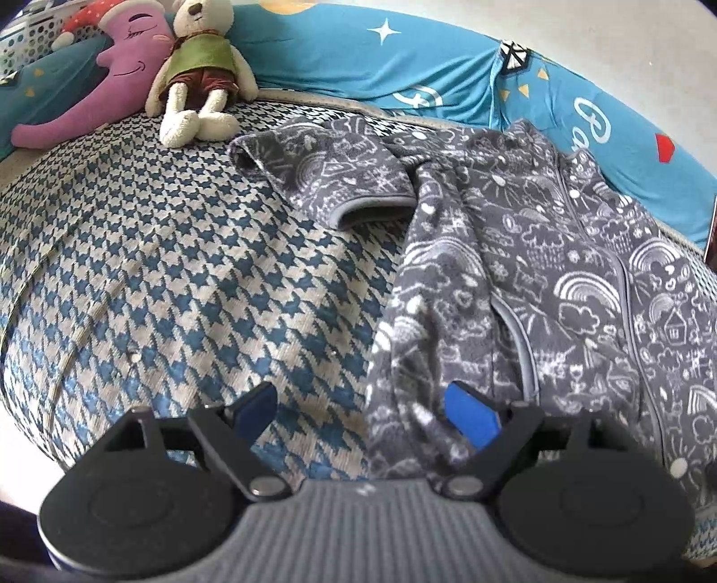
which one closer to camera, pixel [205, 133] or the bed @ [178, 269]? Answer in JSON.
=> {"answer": "bed @ [178, 269]"}
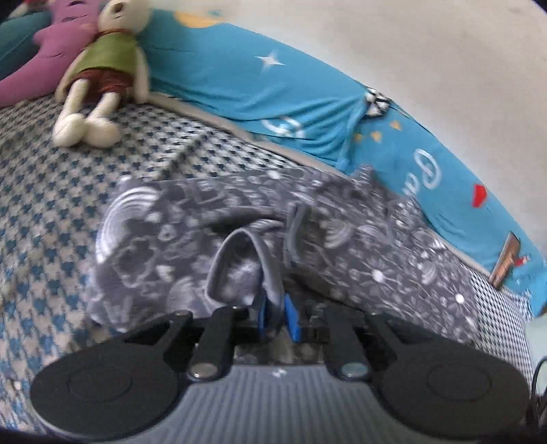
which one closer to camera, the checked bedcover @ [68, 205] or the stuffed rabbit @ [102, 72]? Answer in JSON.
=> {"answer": "checked bedcover"}
